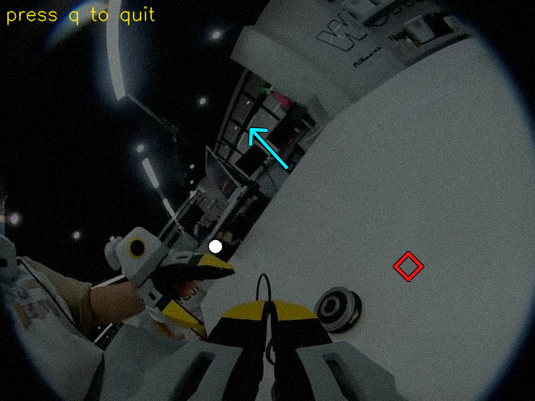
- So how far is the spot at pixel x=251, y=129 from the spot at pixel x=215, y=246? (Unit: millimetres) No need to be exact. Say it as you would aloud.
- Two thousand six hundred sixty-five millimetres.
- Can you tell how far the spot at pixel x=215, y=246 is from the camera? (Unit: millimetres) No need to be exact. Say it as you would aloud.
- Three thousand four hundred eighty-seven millimetres.
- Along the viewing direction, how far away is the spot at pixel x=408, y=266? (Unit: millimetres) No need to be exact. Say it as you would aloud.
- One hundred eleven millimetres.
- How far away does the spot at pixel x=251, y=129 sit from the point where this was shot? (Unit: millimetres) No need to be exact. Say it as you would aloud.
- Three thousand five hundred ninety-one millimetres.
